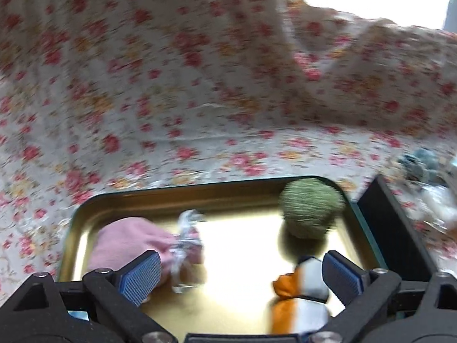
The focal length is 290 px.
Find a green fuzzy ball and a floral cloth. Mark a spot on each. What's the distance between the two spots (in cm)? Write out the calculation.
Green fuzzy ball: pixel (310, 205), depth: about 26.8 cm
Floral cloth: pixel (93, 65), depth: about 35.0 cm
Difference in the image plane: about 34.0 cm
Depth difference = 35.0 - 26.8 = 8.2 cm
Total distance = sqrt(difference in the image plane^2 + depth difference^2) = sqrt(34.0^2 + 8.2^2) = 35.0 cm
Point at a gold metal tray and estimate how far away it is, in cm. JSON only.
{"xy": [250, 248], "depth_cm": 28.7}
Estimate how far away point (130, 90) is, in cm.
37.6
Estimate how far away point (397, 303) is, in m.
0.084
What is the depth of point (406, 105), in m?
0.433
